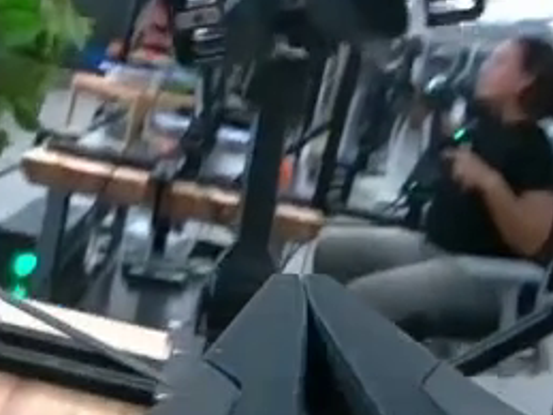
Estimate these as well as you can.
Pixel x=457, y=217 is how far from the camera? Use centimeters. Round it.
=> about 210 centimeters
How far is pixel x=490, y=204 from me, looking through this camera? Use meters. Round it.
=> about 2.07 meters
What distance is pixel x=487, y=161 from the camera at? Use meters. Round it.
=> about 2.09 meters
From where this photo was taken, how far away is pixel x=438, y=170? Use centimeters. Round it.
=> about 213 centimeters
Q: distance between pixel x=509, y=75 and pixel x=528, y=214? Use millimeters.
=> about 416 millimeters
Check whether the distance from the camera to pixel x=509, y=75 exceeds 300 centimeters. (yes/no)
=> no
